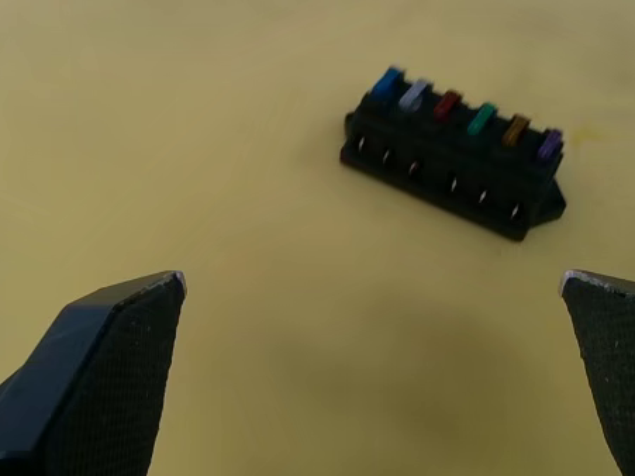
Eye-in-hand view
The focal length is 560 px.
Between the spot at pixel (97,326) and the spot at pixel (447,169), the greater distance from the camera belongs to the spot at pixel (447,169).
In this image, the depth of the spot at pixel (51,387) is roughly 6 cm.
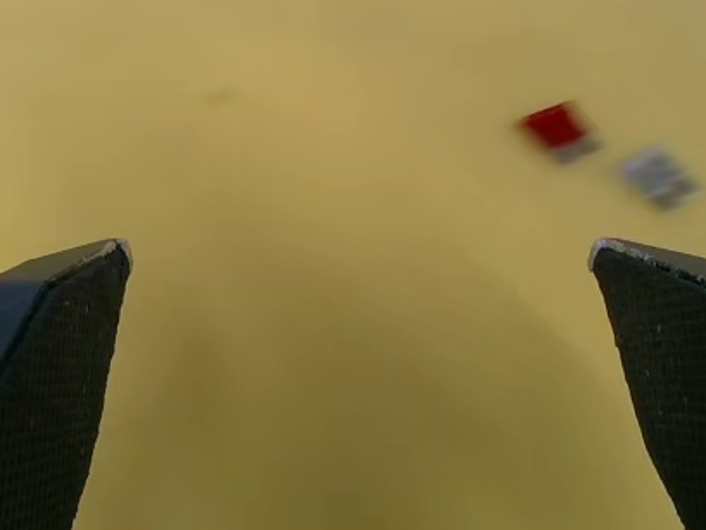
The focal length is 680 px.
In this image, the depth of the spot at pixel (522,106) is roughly 20 cm.
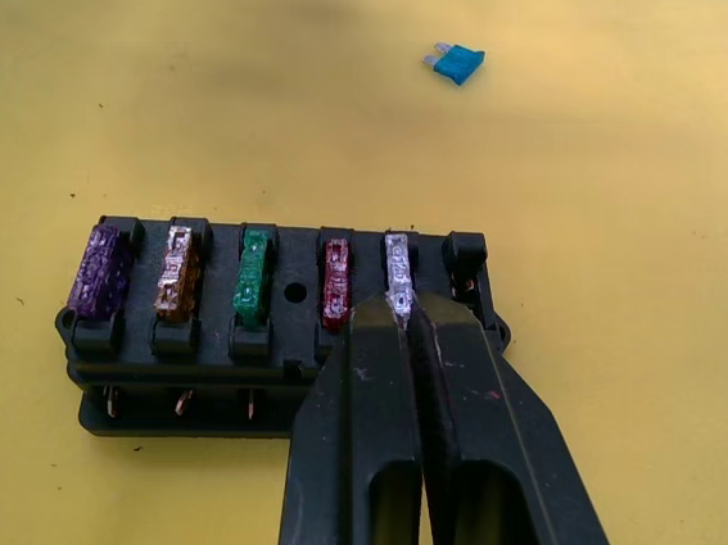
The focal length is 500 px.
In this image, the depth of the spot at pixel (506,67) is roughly 19 cm.
